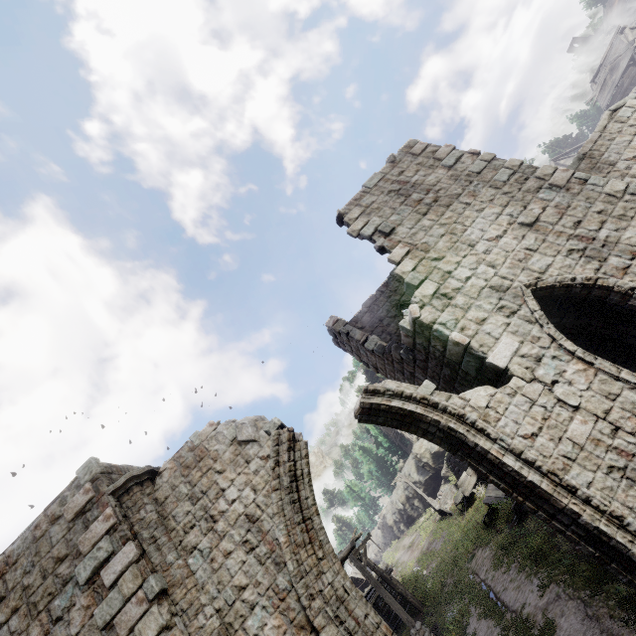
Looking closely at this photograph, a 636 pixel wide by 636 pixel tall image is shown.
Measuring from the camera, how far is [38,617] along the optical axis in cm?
575

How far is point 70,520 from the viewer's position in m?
6.48

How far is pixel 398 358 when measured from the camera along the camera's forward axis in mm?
9938

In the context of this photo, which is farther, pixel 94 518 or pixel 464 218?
pixel 464 218

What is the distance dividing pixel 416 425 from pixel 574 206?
679 cm

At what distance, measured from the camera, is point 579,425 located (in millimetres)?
5551

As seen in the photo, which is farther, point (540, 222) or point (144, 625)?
point (540, 222)

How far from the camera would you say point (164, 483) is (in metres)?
6.86

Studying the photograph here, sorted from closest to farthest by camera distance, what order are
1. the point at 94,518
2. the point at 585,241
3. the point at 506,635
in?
the point at 94,518 < the point at 585,241 < the point at 506,635

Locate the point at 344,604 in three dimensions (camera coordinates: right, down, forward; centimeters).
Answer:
(43, 466, 517)

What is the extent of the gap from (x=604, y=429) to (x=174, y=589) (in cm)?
798

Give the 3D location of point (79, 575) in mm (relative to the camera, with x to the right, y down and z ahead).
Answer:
(-4377, 4742, 5848)

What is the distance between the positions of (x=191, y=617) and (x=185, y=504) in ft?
5.88

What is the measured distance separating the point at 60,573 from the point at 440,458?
116 feet

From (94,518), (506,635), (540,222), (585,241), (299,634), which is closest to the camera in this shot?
(299,634)

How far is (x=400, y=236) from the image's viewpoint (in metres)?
8.81

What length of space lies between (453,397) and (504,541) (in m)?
12.8

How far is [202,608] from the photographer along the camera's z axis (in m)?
5.39

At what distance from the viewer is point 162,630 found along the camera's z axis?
203 inches

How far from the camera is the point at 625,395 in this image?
5.60 m

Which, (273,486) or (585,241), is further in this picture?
(585,241)

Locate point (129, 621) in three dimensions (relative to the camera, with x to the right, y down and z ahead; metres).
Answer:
(-3.14, 5.06, 5.30)

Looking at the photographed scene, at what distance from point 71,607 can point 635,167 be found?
17.3 metres
